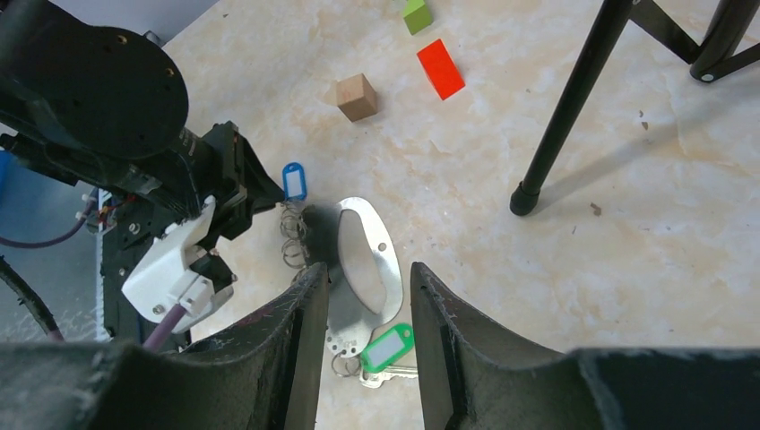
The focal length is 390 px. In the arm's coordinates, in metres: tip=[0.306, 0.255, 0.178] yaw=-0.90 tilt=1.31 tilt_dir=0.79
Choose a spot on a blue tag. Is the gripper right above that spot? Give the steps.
Blue tag: at (294, 178)
Where the gripper would land: (458, 327)
Gap right in the image ~ -0.159 m
Gap up in the image ~ 0.160 m
Image right, in the arm's axes = (cos(yaw), sin(yaw)) = (cos(-0.90), sin(-0.90)) = (0.622, -0.783)
Image up, in the arm's axes = (-sin(yaw), cos(yaw)) = (0.783, 0.622)
Move = gap right * image right + gap up * image up = -0.159 * (0.622, -0.783) + 0.160 * (0.783, 0.622) = (0.026, 0.224) m
Goal = tip + move = (0.306, 0.255) + (0.026, 0.224) = (0.332, 0.479) m
Distance to move = sqrt(0.026**2 + 0.224**2) = 0.226 m
Lined up (within 0.02 m)? 0.226 >= 0.02, so no
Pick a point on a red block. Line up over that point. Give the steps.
Red block: at (444, 76)
Where the gripper would land: (458, 327)
Gap right in the image ~ 0.009 m (measured in the arm's xy plane; from this camera angle, the point appears left of the landing spot)
Gap up in the image ~ 0.221 m
Image right, in the arm's axes = (cos(yaw), sin(yaw)) = (cos(-0.90), sin(-0.90)) = (0.622, -0.783)
Image up, in the arm's axes = (-sin(yaw), cos(yaw)) = (0.783, 0.622)
Move = gap right * image right + gap up * image up = 0.009 * (0.622, -0.783) + 0.221 * (0.783, 0.622) = (0.179, 0.130) m
Goal = tip + move = (0.306, 0.255) + (0.179, 0.130) = (0.485, 0.385) m
Distance to move = sqrt(0.179**2 + 0.130**2) = 0.221 m
Already lined up (within 0.02 m)? 0.221 >= 0.02, so no
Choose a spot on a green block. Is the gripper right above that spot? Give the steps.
Green block: at (418, 18)
Where the gripper would land: (458, 327)
Gap right in the image ~ -0.011 m
Gap up in the image ~ 0.303 m
Image right, in the arm's axes = (cos(yaw), sin(yaw)) = (cos(-0.90), sin(-0.90)) = (0.622, -0.783)
Image up, in the arm's axes = (-sin(yaw), cos(yaw)) = (0.783, 0.622)
Move = gap right * image right + gap up * image up = -0.011 * (0.622, -0.783) + 0.303 * (0.783, 0.622) = (0.230, 0.197) m
Goal = tip + move = (0.306, 0.255) + (0.230, 0.197) = (0.536, 0.452) m
Distance to move = sqrt(0.230**2 + 0.197**2) = 0.303 m
Lined up (within 0.02 m)? 0.303 >= 0.02, so no
